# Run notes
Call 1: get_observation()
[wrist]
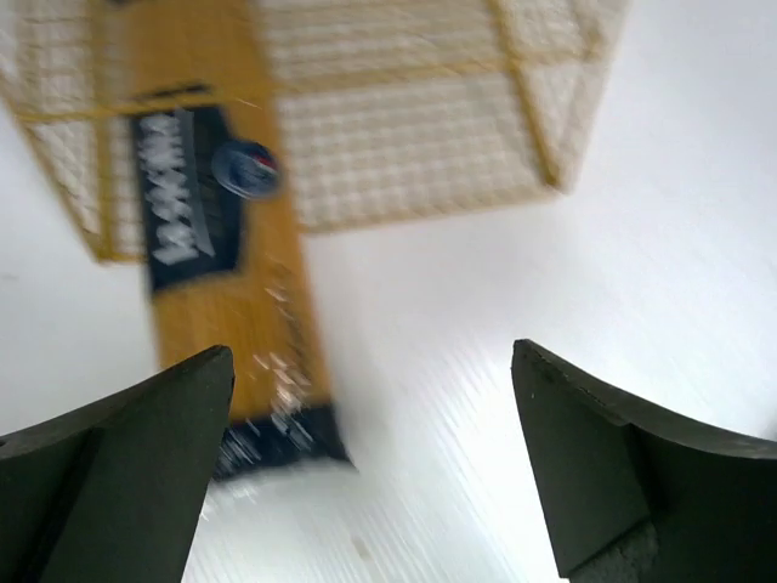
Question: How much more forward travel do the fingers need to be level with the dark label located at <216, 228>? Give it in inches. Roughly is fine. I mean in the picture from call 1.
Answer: 3in

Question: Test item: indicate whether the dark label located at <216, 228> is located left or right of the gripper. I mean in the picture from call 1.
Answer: Left

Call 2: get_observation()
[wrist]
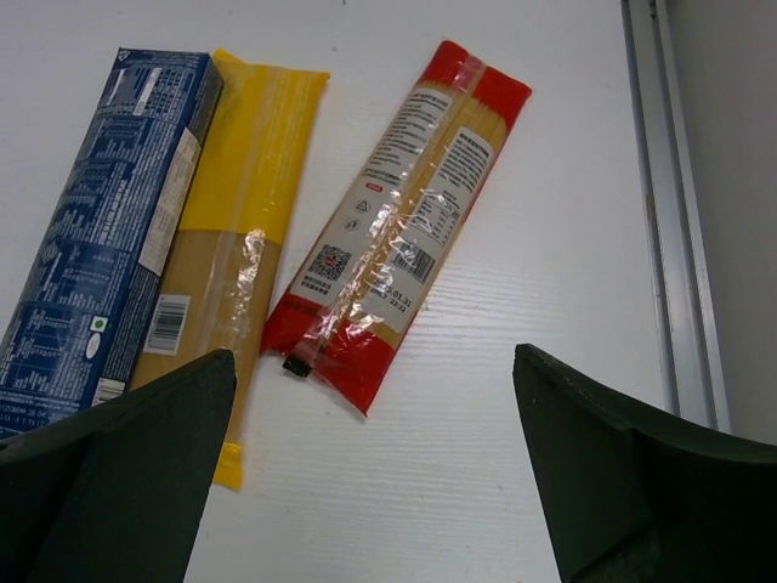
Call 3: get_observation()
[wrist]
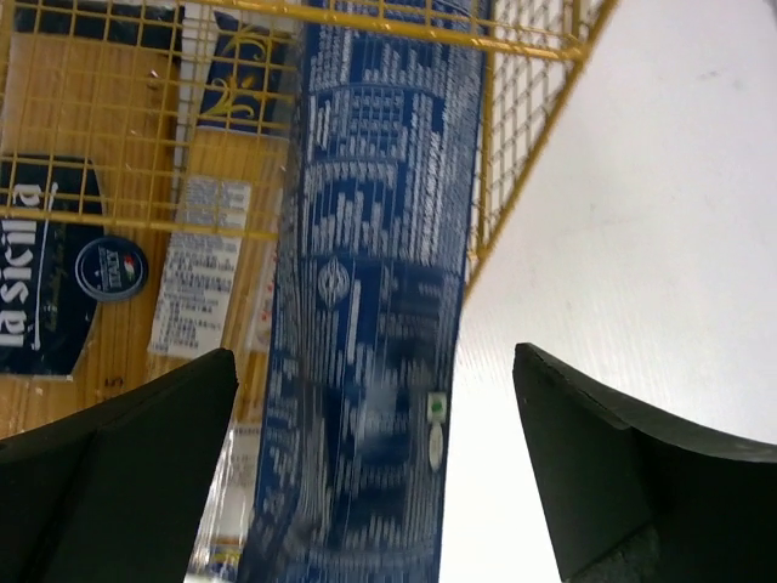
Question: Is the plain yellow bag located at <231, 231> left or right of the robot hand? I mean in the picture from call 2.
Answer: Left

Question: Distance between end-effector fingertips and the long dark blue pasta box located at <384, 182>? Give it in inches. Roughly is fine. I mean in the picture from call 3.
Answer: 2in

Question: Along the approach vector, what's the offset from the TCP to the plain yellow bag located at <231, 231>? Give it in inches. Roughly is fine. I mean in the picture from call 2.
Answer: 6in

